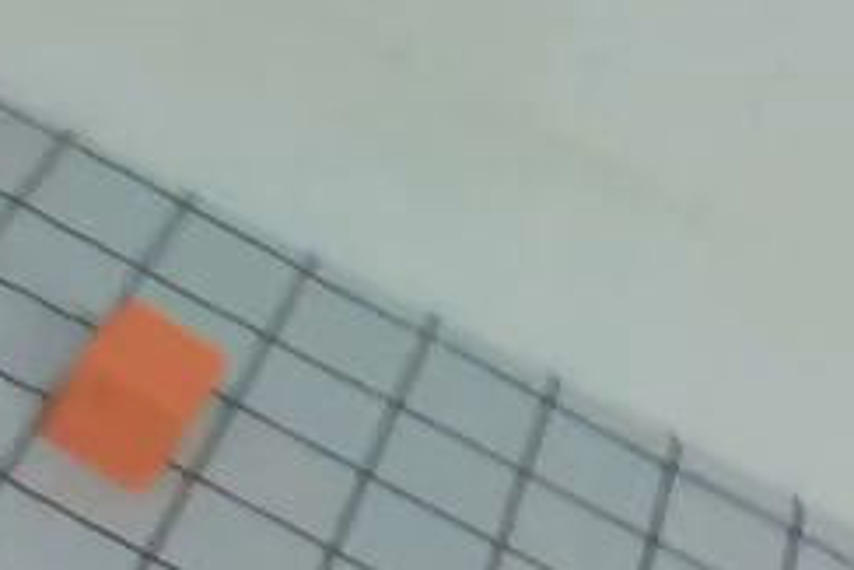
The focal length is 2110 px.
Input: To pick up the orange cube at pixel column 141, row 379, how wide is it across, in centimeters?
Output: Roughly 3.8 centimeters.
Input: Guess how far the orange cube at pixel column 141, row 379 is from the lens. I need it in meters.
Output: Roughly 0.618 meters.
